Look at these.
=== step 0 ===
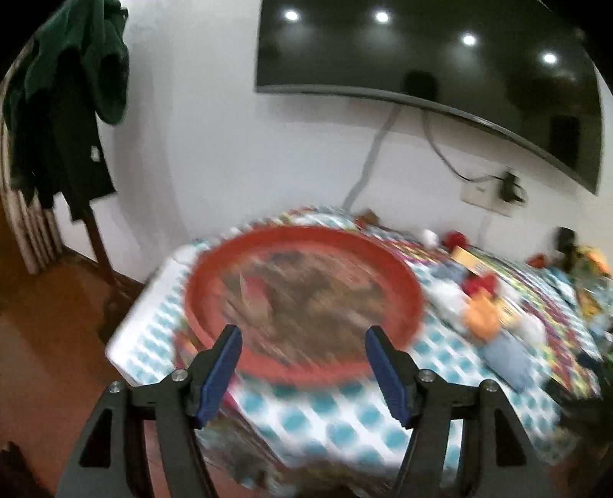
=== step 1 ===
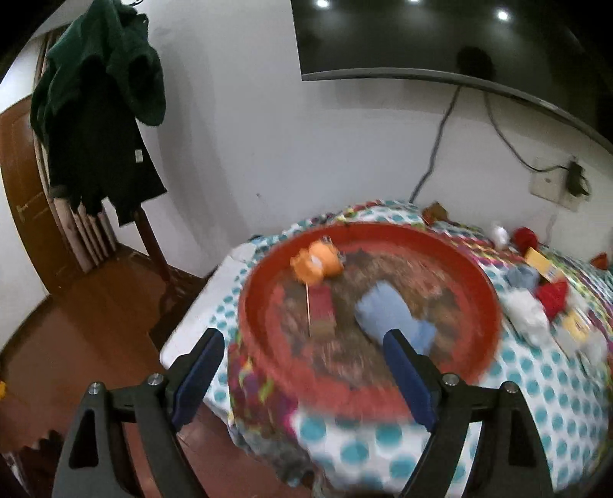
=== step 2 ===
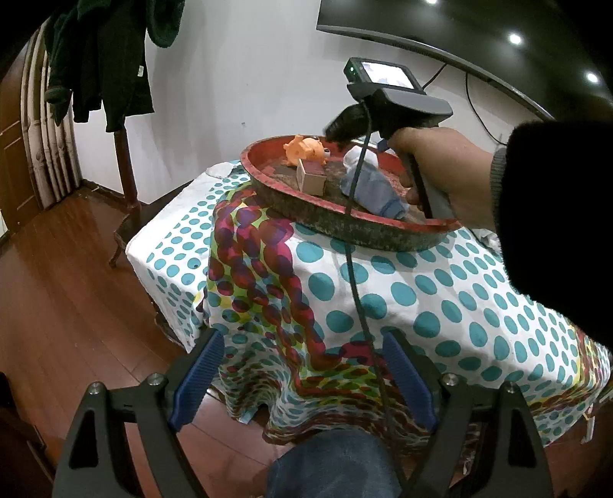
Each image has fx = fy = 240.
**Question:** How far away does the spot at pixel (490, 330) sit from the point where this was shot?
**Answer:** around 6.4 inches

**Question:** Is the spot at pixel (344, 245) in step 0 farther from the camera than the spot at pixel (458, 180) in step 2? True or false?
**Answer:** true

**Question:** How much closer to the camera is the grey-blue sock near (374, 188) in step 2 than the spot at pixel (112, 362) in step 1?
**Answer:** 25.0 inches

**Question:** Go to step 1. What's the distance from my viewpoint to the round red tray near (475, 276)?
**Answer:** around 10.4 inches

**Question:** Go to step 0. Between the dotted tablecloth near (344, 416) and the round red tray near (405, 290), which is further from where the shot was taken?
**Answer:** the round red tray

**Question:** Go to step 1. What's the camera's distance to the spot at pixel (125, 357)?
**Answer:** around 36.7 inches

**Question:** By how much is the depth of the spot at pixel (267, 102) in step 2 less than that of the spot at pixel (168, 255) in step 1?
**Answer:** 28.6 inches

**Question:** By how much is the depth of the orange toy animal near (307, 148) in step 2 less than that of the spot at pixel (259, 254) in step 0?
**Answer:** 3.9 inches

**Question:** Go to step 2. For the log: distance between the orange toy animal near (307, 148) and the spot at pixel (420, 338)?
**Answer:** around 11.4 inches

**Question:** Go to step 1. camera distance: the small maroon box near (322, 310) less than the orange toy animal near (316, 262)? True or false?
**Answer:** true

